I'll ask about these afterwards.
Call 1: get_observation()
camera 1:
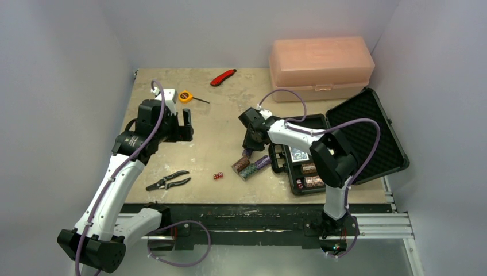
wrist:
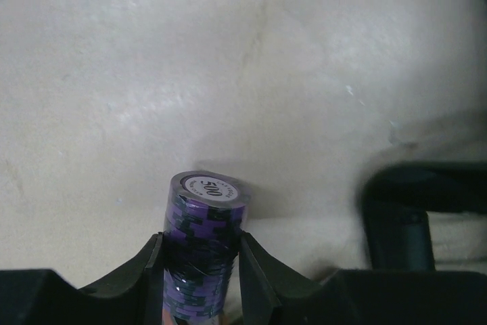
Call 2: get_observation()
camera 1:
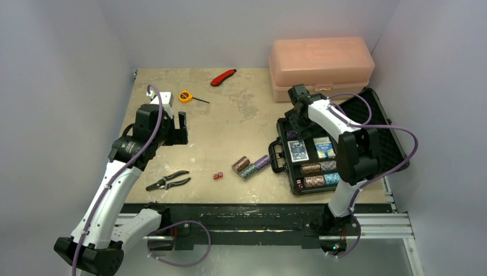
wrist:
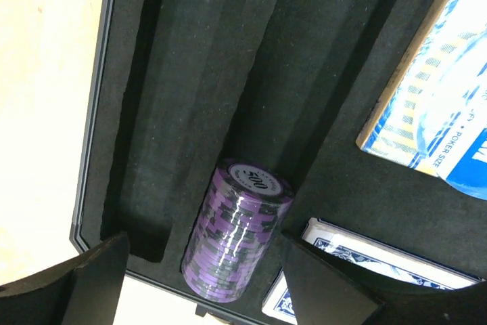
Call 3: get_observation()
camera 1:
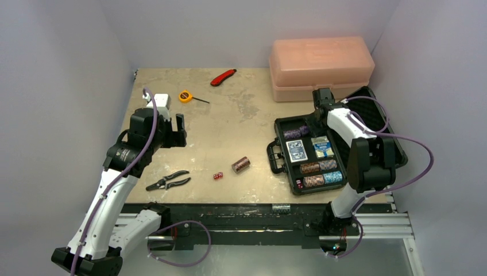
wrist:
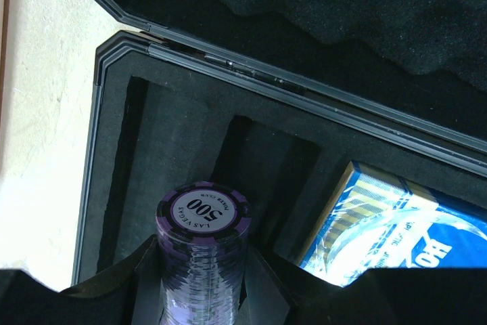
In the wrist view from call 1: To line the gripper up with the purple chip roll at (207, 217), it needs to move 2 mm right.
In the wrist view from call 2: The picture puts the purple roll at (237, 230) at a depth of 133 mm.
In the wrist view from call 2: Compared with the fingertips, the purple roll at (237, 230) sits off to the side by 16 mm right.
